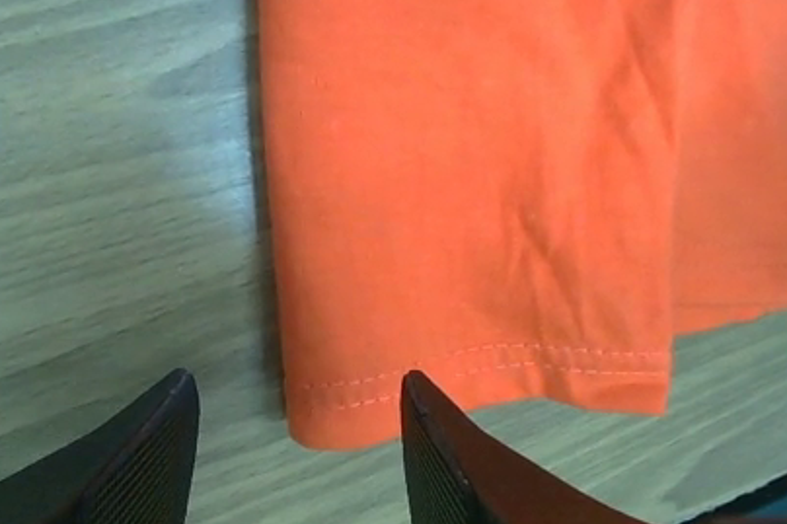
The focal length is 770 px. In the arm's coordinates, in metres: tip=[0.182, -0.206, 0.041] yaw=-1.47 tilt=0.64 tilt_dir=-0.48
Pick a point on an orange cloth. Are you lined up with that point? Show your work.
Orange cloth: pixel (597, 69)
Spot straight below the gripper: (249, 333)
Error right in the picture: about 0.088 m
Error up in the picture: about 0.056 m
Picture right, in the arm's axes = (cos(yaw), sin(yaw)) = (cos(-1.47), sin(-1.47)) = (0.101, -0.995)
Picture up, in the arm's axes = (-sin(yaw), cos(yaw)) = (0.995, 0.101)
Move = error right * picture right + error up * picture up = 0.088 * (0.101, -0.995) + 0.056 * (0.995, 0.101) = (0.065, -0.082) m
Target = tip + move = (0.182, -0.206) + (0.065, -0.082) = (0.247, -0.288) m
Length of the move = sqrt(0.065^2 + (-0.082)^2) = 0.105 m
Lined up (within 0.02 m)? 0.105 >= 0.02, so no
